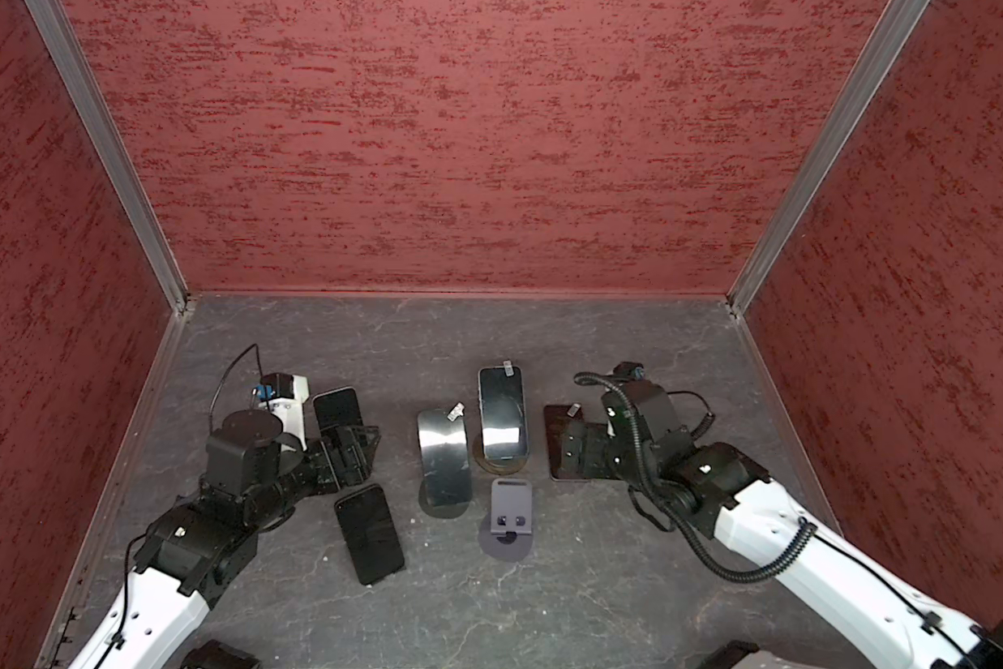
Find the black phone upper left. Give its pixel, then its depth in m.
(332, 409), 0.912 m
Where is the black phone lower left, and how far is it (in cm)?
(368, 514), 81.7 cm
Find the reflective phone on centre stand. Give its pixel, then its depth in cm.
(446, 491), 88.5 cm
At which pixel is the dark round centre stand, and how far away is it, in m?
(447, 512), 0.924 m
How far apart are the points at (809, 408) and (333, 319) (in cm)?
90.7
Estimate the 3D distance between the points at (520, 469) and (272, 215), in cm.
65.2
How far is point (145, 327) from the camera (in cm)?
114.8
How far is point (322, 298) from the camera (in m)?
1.235
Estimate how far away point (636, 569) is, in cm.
88.3
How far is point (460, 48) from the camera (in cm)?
86.6
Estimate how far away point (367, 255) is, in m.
1.182
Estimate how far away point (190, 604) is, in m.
0.490
